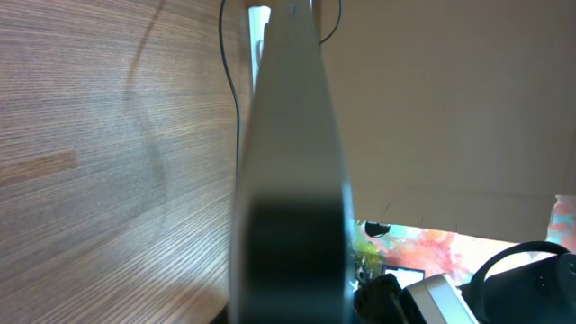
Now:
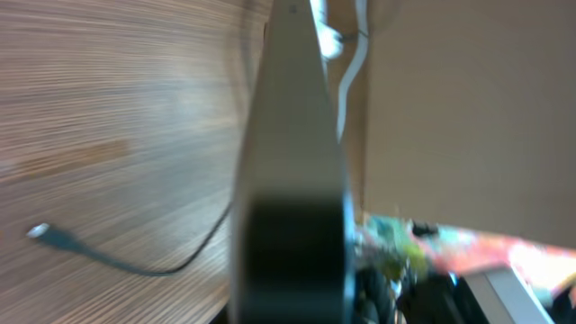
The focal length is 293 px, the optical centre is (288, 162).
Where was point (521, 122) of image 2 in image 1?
[450, 125]
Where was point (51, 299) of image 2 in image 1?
out of view
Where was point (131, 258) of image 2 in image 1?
[82, 272]
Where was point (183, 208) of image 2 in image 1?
[136, 218]
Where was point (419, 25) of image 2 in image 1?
[361, 37]
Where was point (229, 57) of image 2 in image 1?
[179, 67]
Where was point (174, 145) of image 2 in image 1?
[125, 155]
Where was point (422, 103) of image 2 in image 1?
[367, 108]
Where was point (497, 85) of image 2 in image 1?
[429, 93]
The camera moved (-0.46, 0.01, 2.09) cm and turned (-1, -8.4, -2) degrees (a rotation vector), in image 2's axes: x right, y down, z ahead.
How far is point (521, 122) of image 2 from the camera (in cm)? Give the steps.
In image 1: (450, 125)
Lens distortion: small
Corrected for the turn = (450, 125) rotated by (1, 8.4, 2) degrees = (513, 123)
Shift in x = 513 - 521 = -8 px, too small to triangulate
Estimated depth ≈ 70.3 cm
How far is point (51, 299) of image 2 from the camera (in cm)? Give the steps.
In image 1: out of view, so can't triangulate
Estimated depth ≈ 23.6 cm
